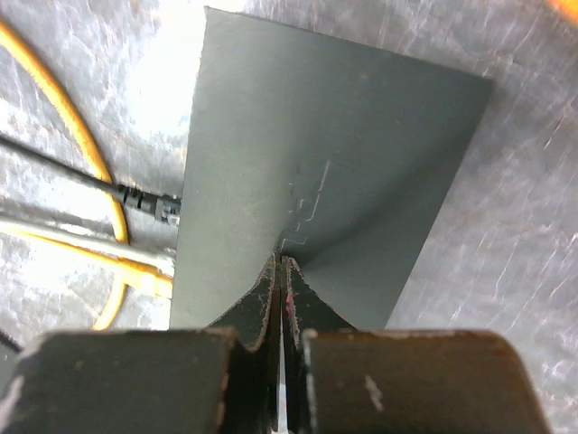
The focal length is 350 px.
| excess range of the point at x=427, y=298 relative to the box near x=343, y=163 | 1.8 inches |
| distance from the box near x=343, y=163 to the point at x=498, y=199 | 2.9 inches |
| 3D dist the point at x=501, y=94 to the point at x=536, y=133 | 0.8 inches |
